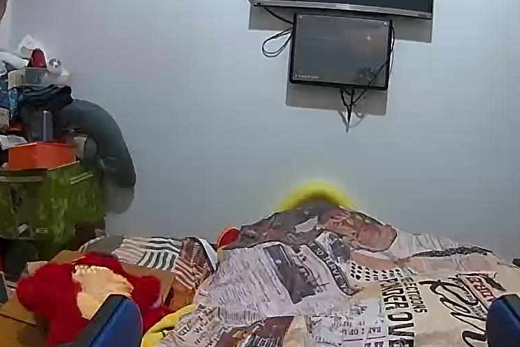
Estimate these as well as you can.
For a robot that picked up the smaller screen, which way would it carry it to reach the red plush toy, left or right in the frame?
left
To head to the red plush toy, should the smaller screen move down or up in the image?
down
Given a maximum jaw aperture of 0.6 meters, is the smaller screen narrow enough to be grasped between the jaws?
yes
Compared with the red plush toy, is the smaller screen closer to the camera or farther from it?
farther
